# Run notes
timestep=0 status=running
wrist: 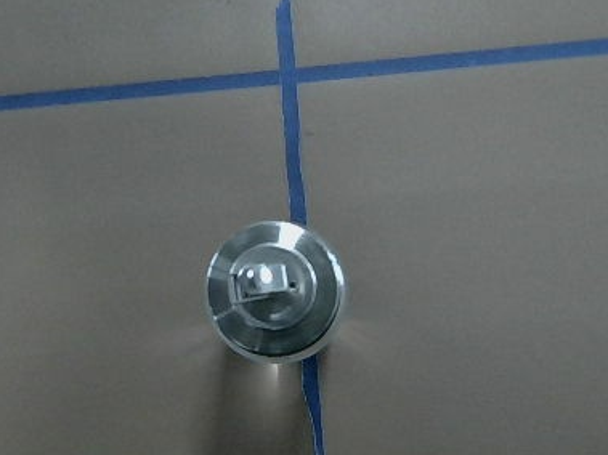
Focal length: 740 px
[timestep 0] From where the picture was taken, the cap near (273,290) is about 27.2 centimeters away.
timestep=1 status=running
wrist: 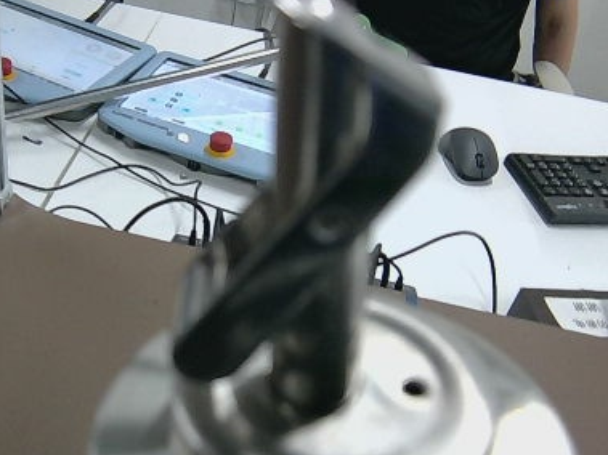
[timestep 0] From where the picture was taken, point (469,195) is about 45.6 centimeters away.
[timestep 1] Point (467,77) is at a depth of 128.0 centimeters.
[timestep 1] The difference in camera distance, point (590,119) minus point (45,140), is 32.7 centimeters.
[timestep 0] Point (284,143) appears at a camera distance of 45.8 centimeters.
